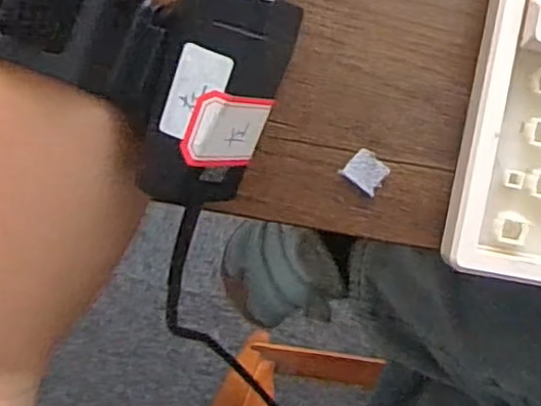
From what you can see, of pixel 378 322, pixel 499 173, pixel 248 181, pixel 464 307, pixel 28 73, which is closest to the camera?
pixel 28 73

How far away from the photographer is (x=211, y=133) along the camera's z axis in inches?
7.93

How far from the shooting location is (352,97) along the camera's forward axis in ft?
0.867

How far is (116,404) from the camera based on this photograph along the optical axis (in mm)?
1054

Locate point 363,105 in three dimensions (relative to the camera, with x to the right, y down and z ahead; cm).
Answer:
(3.8, -4.0, 26.4)

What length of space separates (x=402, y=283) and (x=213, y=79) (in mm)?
352

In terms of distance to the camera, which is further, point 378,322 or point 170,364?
point 170,364

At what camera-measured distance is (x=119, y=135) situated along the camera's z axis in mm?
220

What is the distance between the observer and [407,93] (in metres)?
0.261

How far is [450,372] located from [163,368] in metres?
0.676

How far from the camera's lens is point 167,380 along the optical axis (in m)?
1.060

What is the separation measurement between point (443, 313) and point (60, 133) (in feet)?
1.124

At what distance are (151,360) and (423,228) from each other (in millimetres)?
873

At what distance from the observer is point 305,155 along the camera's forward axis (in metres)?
0.267

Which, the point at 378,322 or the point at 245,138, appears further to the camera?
the point at 378,322

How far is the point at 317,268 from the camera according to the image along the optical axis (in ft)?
1.831

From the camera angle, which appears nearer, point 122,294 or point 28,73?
point 28,73

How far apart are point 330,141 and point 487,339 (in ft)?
0.817

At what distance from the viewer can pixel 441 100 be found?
0.846 feet

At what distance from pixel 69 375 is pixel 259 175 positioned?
0.866 meters

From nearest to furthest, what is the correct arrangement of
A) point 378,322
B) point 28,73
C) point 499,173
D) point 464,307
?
point 28,73 → point 499,173 → point 464,307 → point 378,322

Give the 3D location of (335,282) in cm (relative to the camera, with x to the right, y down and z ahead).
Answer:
(5.7, 6.6, 55.3)

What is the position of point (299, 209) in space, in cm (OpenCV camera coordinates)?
(1.2, 0.2, 26.6)
